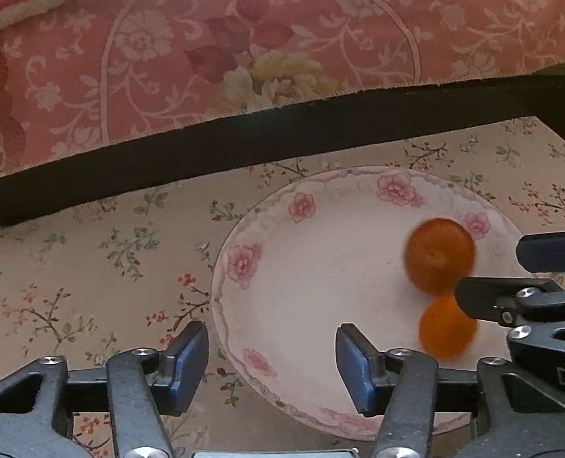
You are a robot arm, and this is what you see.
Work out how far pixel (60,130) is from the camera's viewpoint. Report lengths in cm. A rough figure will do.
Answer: Estimated at 29cm.
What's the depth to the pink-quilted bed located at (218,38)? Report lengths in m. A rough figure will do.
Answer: Around 0.28m.
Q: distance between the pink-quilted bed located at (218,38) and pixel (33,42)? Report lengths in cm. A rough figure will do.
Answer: 15cm
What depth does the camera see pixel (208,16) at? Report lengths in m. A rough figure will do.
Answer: Roughly 0.28m from the viewpoint.
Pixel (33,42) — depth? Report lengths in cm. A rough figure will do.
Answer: Estimated at 26cm.
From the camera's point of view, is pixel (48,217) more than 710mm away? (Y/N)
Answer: N.
